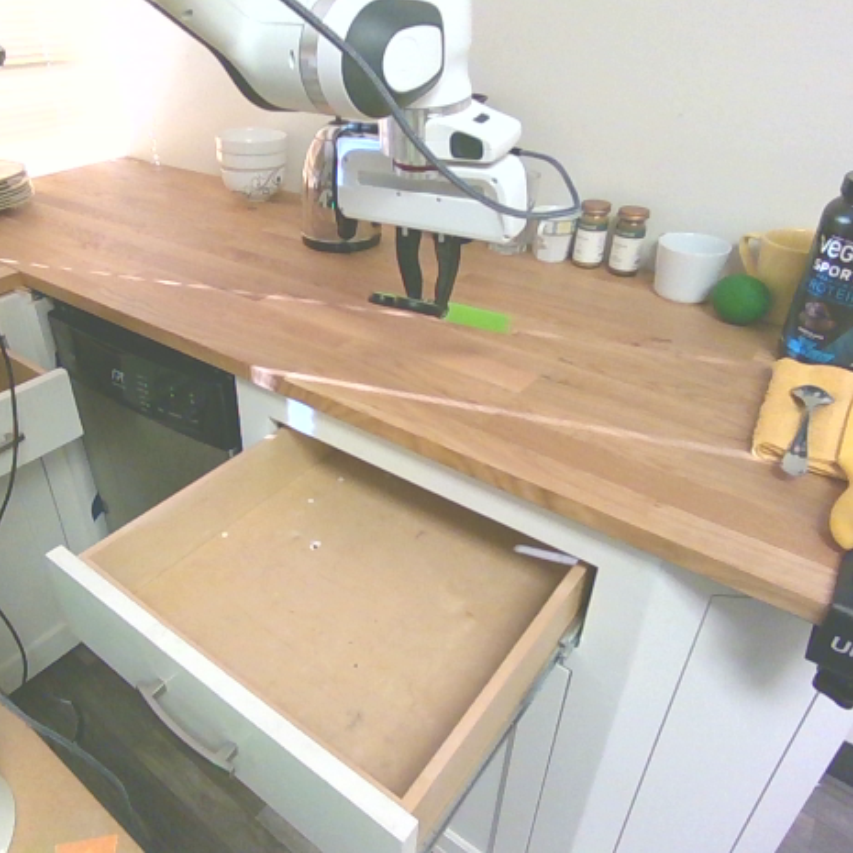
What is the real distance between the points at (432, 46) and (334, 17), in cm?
8.2
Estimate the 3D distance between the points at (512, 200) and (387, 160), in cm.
13.3
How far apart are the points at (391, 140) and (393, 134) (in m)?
0.006
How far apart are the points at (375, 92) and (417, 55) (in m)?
0.046
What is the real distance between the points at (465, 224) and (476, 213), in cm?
1.7
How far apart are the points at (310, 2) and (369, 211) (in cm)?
22.4
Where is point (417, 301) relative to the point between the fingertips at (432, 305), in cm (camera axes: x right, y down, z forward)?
-1.7, -0.3, -0.5
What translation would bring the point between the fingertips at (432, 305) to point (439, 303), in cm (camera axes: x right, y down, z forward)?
0.5, 0.1, -2.0
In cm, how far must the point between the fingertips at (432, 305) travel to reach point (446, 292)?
3.1
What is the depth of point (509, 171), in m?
0.636
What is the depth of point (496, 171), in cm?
63.5
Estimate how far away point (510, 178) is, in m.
0.638
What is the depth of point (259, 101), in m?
0.636
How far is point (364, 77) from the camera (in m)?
0.541
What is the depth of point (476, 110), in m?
0.648
